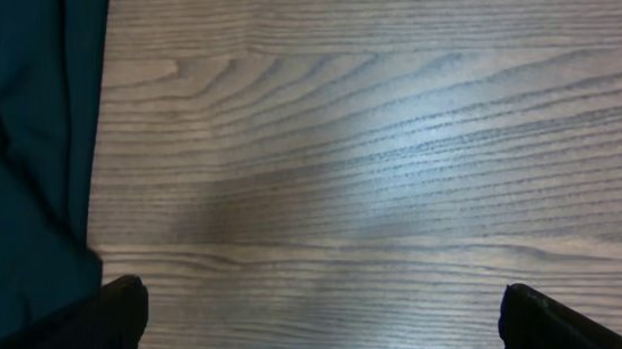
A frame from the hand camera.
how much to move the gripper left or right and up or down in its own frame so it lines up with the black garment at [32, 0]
Left: 7.4 inches, up: 2.5 inches
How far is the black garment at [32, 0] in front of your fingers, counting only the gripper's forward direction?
7.4 inches
